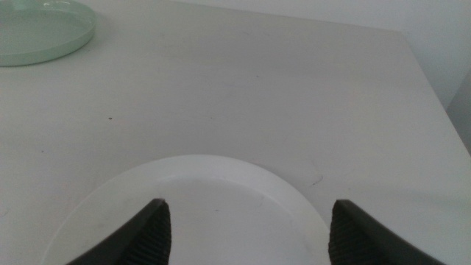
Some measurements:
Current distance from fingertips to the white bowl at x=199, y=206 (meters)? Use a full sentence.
The distance from the fingertips to the white bowl at x=199, y=206 is 0.141 m.

